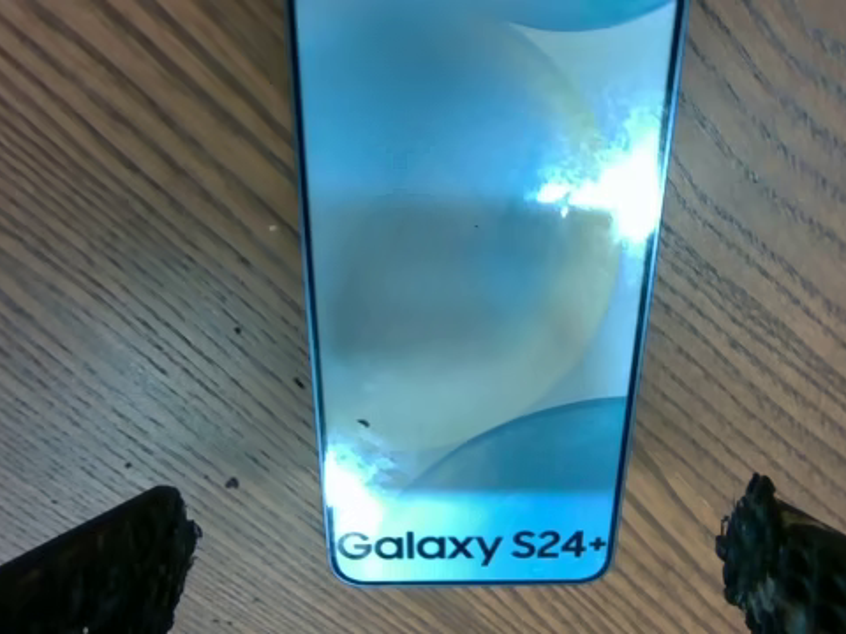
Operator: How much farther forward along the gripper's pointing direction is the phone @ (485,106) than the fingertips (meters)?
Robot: 0.048 meters
